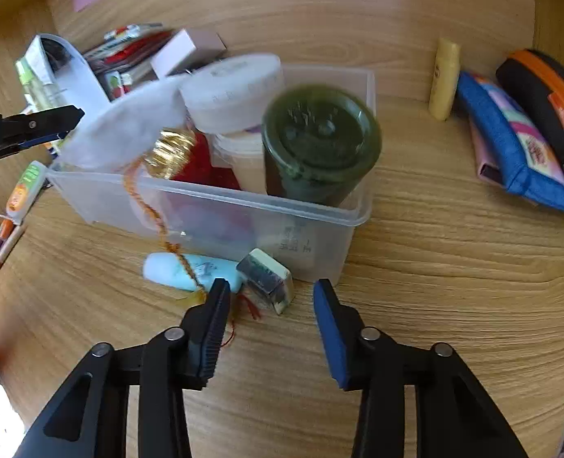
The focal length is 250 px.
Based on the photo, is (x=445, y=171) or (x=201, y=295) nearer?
(x=201, y=295)

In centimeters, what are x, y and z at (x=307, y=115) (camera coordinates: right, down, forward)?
(0.9, -3.9, 8.0)

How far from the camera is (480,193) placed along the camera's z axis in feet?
0.575

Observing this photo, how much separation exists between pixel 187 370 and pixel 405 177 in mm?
208

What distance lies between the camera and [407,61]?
0.237m

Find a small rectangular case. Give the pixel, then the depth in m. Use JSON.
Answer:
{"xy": [268, 279], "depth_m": 0.124}

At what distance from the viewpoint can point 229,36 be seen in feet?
0.864

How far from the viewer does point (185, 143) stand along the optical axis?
0.151 meters

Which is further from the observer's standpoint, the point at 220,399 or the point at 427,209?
the point at 427,209

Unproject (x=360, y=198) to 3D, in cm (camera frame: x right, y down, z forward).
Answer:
(2.9, -1.1, 9.1)

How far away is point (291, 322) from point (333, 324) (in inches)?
2.38

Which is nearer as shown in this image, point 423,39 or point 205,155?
point 205,155

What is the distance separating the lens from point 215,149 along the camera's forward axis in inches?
5.79

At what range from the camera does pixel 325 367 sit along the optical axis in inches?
4.76

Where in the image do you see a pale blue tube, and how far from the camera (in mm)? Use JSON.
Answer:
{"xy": [176, 269], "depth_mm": 153}

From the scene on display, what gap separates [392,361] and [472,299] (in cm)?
11.3

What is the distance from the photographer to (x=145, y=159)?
5.69 inches

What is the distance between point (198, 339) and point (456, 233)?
18.2 centimetres

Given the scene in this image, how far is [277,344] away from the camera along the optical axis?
0.132 meters
